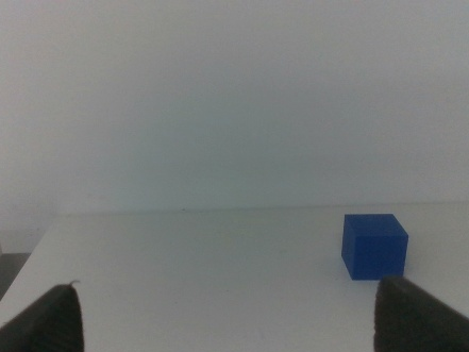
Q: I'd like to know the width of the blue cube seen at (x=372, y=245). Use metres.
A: Roughly 0.060 m.
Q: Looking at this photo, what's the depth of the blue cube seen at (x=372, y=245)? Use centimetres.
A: Close to 46.2 cm.
